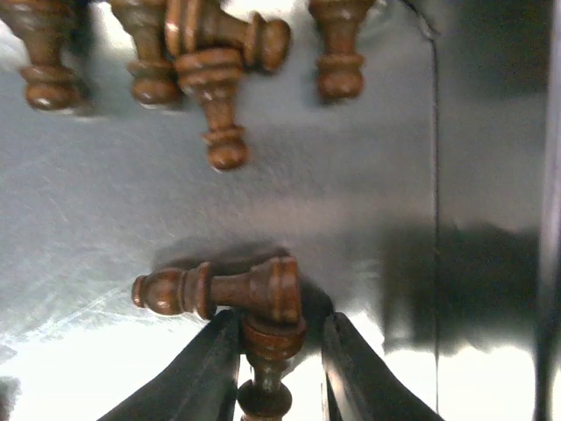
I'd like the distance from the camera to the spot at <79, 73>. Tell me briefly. Around 3.5 inches.
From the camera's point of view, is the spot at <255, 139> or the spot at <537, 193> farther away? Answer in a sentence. The spot at <255, 139> is further.
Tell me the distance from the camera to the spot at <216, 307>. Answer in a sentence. The spot at <216, 307> sits about 3.5 inches away.
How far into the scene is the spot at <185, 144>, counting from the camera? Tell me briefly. 3.6 inches from the camera.
